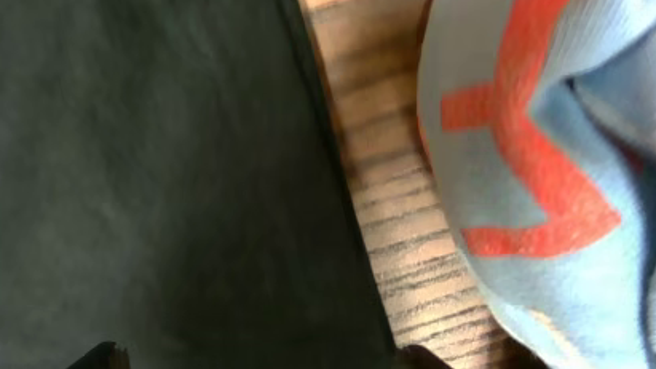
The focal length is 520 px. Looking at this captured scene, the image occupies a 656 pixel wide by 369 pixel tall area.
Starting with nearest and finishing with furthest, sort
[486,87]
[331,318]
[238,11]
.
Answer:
1. [486,87]
2. [238,11]
3. [331,318]

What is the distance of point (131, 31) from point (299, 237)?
0.211 ft

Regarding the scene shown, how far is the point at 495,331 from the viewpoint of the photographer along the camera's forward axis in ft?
0.471

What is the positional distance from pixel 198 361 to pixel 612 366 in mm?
100

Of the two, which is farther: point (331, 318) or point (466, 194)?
point (331, 318)

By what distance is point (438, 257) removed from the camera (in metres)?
0.136

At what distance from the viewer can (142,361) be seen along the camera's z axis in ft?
0.475

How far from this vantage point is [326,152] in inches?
4.93

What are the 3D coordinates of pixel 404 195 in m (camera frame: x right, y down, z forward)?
(0.018, 0.003, 0.130)

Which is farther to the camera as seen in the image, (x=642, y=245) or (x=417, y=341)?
(x=417, y=341)

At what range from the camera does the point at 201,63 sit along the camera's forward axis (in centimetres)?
11.7

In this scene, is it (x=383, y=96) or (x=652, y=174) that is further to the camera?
(x=383, y=96)

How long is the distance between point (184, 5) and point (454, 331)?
107 millimetres

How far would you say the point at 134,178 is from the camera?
0.413 feet

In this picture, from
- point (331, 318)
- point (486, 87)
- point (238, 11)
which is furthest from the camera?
point (331, 318)

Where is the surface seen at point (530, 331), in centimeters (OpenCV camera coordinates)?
(4.0, 2.9, 11.0)

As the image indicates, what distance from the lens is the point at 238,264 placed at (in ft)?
0.442

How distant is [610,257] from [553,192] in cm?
1.5

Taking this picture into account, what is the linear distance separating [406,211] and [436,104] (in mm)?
39

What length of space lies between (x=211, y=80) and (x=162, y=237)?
0.143 ft

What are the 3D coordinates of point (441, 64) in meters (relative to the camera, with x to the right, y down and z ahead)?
(0.020, -0.021, 0.095)

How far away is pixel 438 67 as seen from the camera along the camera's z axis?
96 mm

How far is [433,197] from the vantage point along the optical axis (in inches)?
5.12
